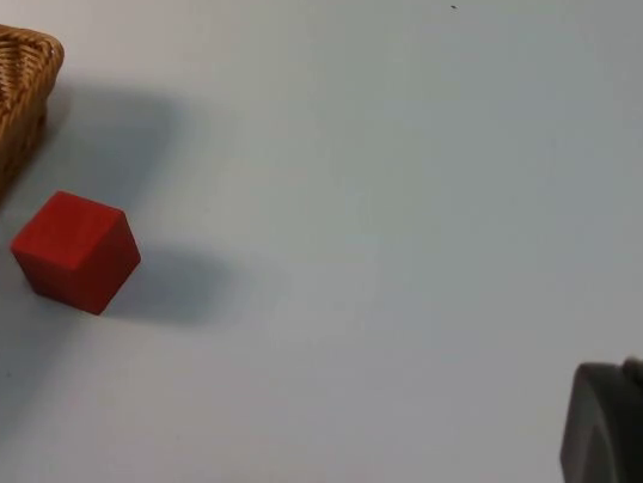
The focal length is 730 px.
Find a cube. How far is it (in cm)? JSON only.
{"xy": [75, 250], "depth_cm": 42.9}
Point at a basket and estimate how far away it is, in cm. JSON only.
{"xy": [12, 65], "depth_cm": 57.6}
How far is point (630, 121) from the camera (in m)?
0.567
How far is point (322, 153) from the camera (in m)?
0.554
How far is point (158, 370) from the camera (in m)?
0.434
